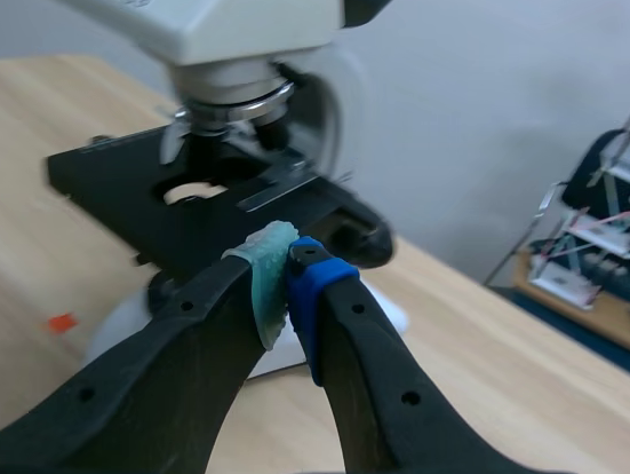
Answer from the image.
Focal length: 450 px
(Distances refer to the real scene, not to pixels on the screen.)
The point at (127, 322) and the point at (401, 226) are 132.3 centimeters apart.
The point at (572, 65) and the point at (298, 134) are 124.8 centimeters apart.
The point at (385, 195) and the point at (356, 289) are 142.3 centimeters apart.
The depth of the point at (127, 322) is 32.9 centimeters.
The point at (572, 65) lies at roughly 123.8 centimeters from the camera.
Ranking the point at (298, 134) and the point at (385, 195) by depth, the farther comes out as the point at (385, 195).
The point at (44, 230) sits 47.1 centimeters from the camera.
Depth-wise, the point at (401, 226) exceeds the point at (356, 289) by 147.4 centimeters.
